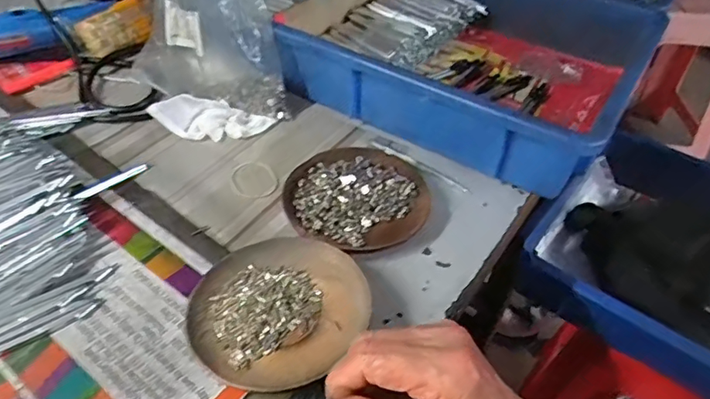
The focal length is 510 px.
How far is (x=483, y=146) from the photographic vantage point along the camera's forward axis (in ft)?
1.45

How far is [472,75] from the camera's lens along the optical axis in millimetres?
563

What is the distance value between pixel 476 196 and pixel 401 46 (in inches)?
8.00

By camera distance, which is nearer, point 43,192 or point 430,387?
point 430,387

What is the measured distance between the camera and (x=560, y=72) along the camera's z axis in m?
0.59

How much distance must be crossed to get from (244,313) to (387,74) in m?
0.23

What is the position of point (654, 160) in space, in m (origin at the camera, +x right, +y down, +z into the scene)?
(0.390, -0.051, 0.665)

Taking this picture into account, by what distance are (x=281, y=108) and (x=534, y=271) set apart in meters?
0.31

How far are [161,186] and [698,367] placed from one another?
49.1 centimetres

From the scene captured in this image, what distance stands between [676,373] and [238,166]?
45.1 cm

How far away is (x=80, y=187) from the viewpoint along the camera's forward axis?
1.382ft

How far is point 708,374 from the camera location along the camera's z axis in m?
0.45

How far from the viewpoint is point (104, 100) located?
51.5cm

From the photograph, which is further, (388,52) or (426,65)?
(426,65)

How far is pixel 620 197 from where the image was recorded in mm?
674

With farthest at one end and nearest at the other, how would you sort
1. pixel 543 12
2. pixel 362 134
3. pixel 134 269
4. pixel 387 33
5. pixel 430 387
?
pixel 543 12 → pixel 387 33 → pixel 362 134 → pixel 134 269 → pixel 430 387

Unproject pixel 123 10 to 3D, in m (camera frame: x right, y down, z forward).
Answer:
(-0.256, -0.209, 0.565)

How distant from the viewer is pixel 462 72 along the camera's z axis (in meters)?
0.57

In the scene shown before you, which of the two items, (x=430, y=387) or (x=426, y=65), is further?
(x=426, y=65)

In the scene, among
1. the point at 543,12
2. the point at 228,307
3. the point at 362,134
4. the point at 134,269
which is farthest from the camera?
the point at 543,12

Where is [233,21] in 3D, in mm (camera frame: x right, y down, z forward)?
(-106, -155, 445)

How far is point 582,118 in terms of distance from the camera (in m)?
0.52

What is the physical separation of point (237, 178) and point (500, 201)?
0.23m
